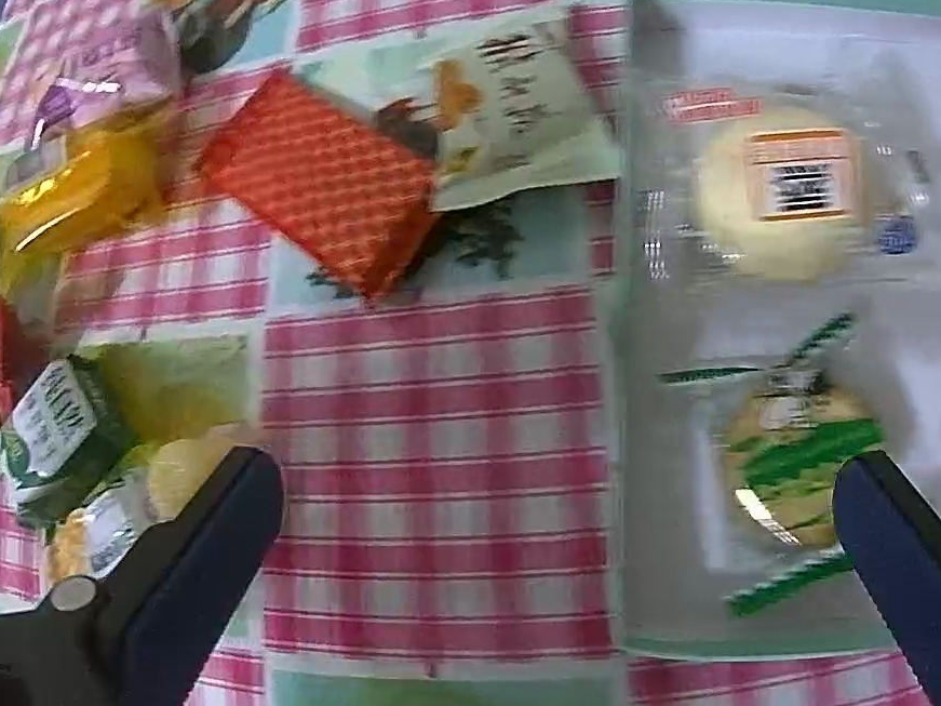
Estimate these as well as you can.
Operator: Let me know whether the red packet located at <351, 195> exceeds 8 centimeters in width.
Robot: No.
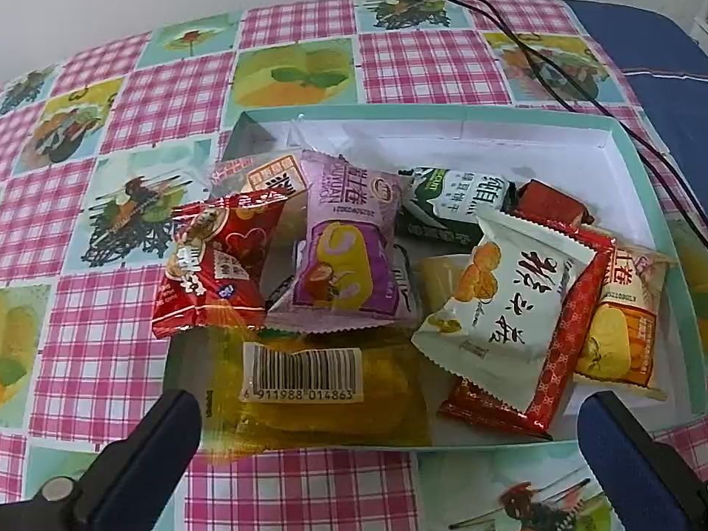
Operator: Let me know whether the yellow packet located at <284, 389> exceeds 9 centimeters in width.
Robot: No.
